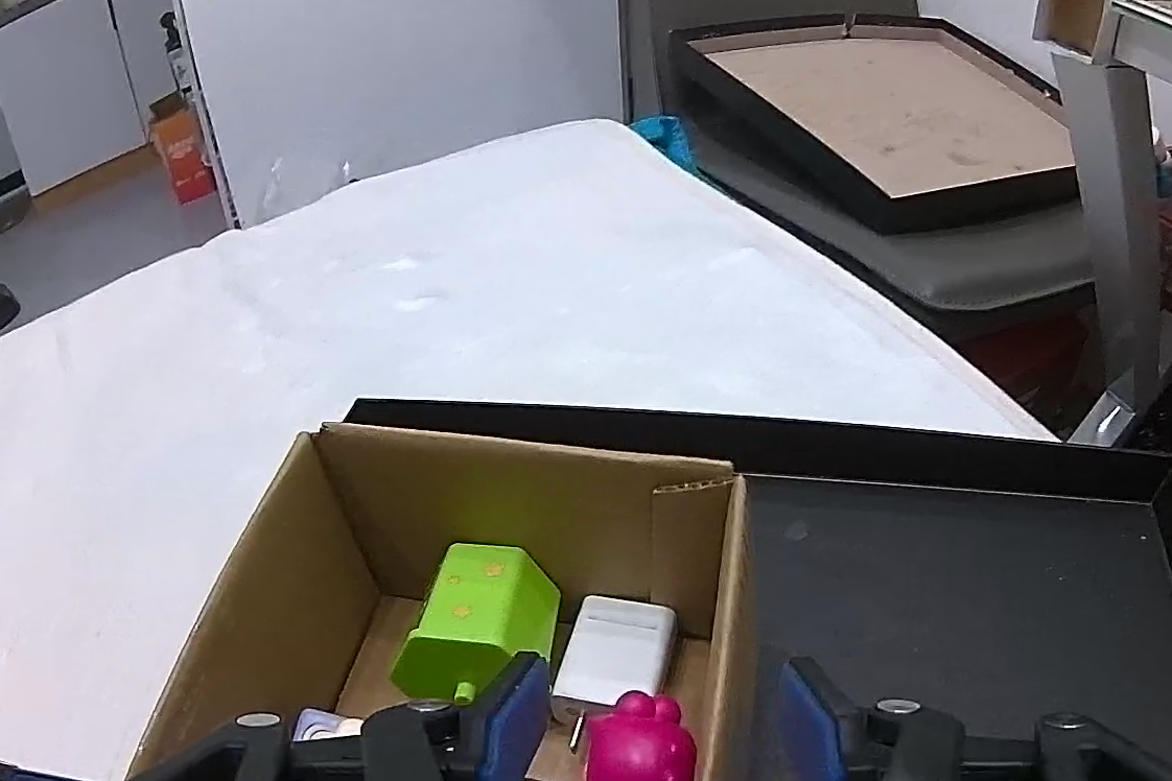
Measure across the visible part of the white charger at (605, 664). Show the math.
True size ≈ 3.7 cm
Edge pixels: (563, 654), (666, 680)
Size in pixels = sqrt((666 - 563)^2 + (680 - 654)^2) = 106 px
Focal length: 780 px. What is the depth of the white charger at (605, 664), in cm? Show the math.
Depth = focal length * true size / size in pixels = 780 * 3.7 / 106 = 27.2 cm
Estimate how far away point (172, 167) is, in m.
1.712
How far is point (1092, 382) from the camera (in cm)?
76.3
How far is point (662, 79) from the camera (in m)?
0.747
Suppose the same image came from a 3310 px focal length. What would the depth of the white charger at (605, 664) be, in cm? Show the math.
Depth = focal length * true size / size in pixels = 3310 * 3.7 / 106 = 115.5 cm
